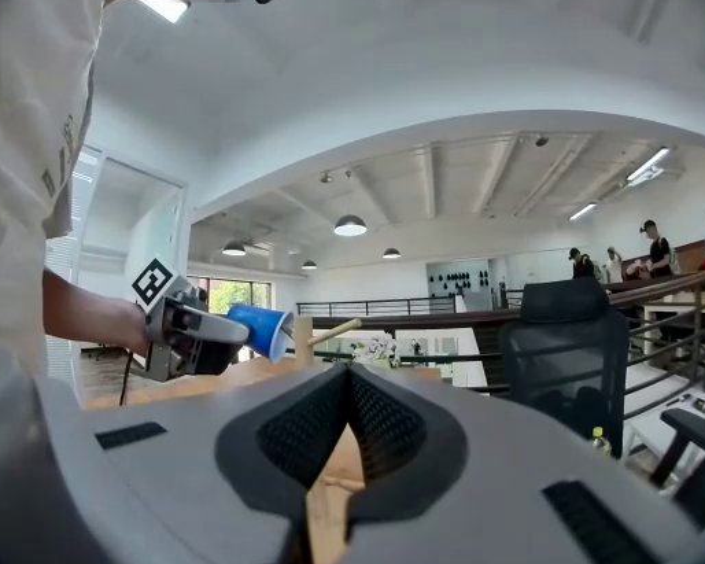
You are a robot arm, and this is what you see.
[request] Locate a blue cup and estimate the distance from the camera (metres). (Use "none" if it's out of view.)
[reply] x=257, y=327, 0.25 m
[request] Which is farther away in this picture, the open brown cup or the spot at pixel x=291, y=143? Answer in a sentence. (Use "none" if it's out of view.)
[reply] none
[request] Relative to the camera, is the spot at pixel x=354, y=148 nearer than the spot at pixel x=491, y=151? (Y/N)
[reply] Y
